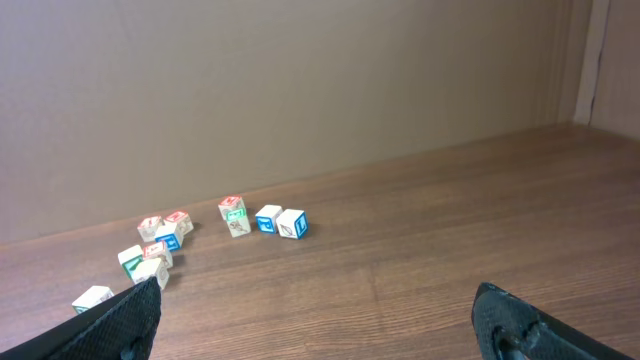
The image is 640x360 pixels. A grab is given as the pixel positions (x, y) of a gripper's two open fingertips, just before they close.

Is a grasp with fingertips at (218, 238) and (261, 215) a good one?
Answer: Yes

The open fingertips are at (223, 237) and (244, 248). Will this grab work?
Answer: No

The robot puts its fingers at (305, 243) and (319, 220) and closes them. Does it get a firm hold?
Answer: No

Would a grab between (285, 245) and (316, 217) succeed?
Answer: Yes

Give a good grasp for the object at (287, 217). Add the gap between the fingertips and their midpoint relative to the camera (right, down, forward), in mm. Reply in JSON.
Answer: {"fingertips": [[284, 243], [310, 217]], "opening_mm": 65, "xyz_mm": [-27, 73, 465]}

